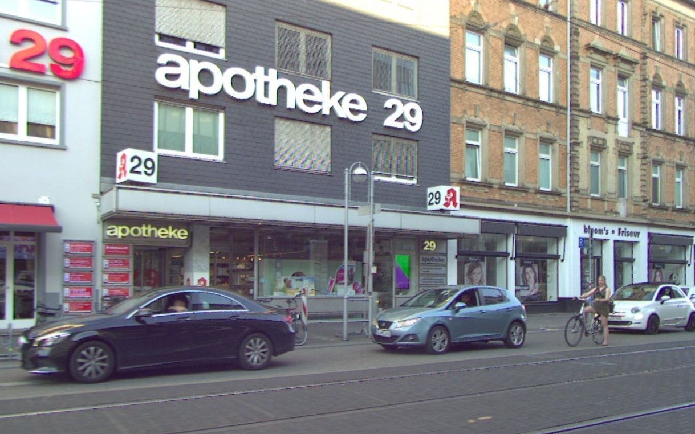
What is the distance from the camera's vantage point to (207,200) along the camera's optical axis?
1494cm

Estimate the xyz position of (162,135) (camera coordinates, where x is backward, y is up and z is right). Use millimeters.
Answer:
(-16051, 2278, -5402)

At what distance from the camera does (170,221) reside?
625 inches

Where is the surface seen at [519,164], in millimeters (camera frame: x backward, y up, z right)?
(-25368, 2091, 7267)

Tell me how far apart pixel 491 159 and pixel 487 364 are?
16.1 m

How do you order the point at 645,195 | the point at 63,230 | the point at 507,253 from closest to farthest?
1. the point at 63,230
2. the point at 507,253
3. the point at 645,195

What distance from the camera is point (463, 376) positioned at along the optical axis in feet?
26.4

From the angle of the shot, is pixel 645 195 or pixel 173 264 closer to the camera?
pixel 173 264

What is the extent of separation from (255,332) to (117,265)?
7434 millimetres

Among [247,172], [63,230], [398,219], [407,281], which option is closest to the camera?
[63,230]

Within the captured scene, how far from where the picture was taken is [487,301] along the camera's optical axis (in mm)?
12907

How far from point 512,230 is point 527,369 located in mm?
17755

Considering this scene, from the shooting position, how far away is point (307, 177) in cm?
1873

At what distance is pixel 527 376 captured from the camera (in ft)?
26.9

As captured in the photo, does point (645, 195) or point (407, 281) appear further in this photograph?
point (645, 195)

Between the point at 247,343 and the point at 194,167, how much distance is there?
8.51 meters

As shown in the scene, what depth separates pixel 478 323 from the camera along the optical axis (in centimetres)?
1257

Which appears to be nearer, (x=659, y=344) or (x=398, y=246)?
(x=659, y=344)

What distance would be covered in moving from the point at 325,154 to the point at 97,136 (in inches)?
295

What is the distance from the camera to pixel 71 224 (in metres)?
14.3

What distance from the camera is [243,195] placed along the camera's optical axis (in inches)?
615

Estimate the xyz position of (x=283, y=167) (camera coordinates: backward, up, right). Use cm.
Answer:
(-1827, 155, -212)

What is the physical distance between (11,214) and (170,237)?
444 cm
